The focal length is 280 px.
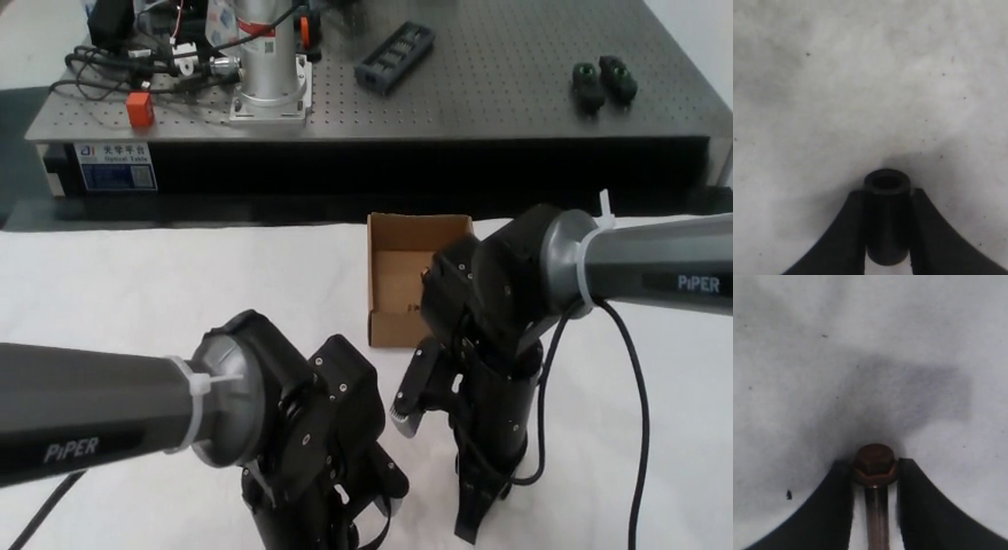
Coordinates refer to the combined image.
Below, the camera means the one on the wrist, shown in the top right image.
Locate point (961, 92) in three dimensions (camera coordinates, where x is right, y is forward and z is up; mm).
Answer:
(35, 105, 17)

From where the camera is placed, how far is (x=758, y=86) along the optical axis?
10.2cm

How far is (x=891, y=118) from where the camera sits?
0.108m

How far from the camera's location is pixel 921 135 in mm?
112

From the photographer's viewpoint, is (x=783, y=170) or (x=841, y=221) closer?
(x=841, y=221)

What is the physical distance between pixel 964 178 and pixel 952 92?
1.57 inches

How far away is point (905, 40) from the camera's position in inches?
3.79

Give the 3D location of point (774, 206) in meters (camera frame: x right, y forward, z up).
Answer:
(-0.040, 0.123, -0.029)

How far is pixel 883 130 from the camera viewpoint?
0.362ft

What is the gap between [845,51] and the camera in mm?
97

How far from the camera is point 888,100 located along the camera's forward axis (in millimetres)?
105

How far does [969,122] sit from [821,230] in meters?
0.080

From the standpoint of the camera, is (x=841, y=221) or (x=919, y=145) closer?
(x=841, y=221)

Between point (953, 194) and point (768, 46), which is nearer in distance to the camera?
point (768, 46)

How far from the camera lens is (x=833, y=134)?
110mm

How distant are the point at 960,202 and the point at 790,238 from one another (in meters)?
0.078

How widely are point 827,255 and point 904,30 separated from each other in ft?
0.241

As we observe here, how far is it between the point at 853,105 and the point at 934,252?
5.7 centimetres

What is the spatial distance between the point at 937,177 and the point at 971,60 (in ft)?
0.164

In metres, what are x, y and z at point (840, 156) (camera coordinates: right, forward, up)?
(-0.012, 0.114, -0.008)

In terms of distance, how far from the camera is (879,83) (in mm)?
102
